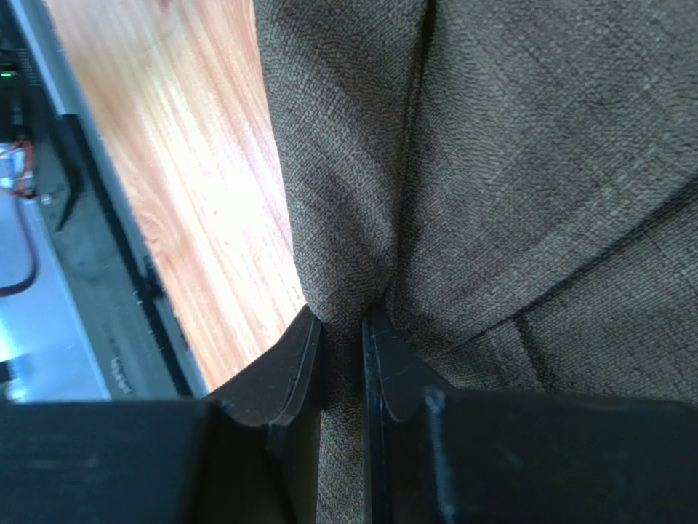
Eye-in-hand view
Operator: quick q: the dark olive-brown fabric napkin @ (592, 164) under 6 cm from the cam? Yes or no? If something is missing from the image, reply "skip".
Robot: no
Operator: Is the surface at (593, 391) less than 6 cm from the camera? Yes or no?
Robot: no
